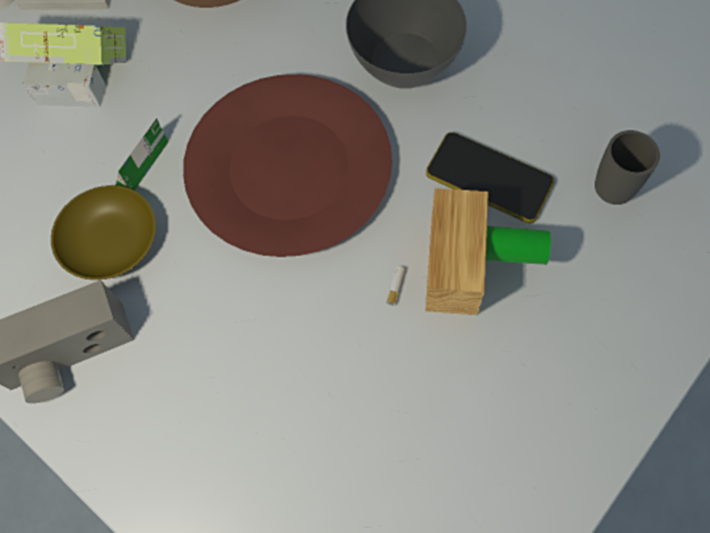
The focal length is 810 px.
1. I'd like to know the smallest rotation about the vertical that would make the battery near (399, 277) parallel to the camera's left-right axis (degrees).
74
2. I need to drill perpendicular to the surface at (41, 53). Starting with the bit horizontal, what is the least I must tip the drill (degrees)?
52
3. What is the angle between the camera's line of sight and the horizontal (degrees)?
68
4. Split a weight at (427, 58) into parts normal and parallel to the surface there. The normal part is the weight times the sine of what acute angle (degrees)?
90
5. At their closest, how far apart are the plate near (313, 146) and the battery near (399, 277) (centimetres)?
6.0
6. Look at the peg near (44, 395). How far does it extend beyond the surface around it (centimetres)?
2.9
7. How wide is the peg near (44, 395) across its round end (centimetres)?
3.8
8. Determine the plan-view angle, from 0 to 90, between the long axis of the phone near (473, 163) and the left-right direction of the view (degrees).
28
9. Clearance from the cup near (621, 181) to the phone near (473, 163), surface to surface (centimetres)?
4.7
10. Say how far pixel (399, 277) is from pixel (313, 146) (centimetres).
20.1
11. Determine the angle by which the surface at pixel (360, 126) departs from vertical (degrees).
76
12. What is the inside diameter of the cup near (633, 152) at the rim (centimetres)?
5.0
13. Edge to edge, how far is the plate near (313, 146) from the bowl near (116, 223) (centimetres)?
4.2
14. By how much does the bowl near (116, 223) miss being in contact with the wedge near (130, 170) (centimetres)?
0.5
